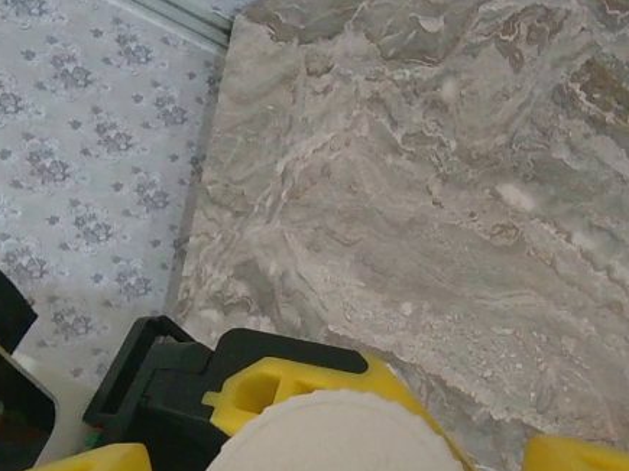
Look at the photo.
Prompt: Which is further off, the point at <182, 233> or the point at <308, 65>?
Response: the point at <182, 233>

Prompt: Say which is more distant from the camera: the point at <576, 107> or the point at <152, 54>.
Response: the point at <152, 54>

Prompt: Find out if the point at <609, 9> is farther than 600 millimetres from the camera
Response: no

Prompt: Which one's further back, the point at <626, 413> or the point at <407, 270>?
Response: the point at <407, 270>

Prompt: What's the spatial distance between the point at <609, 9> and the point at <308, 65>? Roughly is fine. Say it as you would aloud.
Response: three hundred six millimetres

